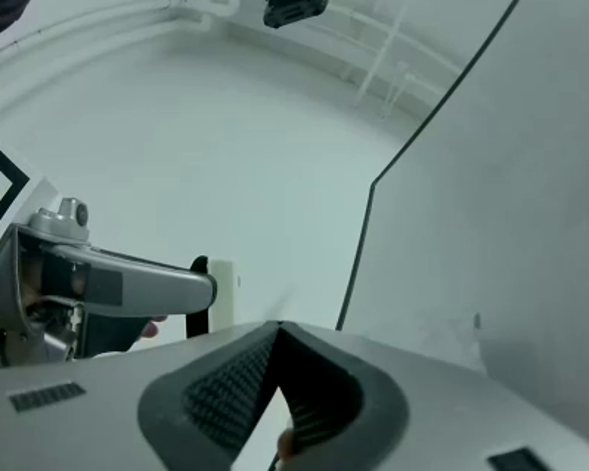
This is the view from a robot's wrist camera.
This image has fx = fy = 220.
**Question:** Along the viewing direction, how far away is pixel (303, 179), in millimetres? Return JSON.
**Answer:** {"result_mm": 1004}

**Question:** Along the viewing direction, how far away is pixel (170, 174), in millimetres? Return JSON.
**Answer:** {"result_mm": 788}

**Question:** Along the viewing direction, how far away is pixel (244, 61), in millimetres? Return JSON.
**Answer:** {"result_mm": 1535}

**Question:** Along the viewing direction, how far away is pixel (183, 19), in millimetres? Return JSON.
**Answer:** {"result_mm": 1128}

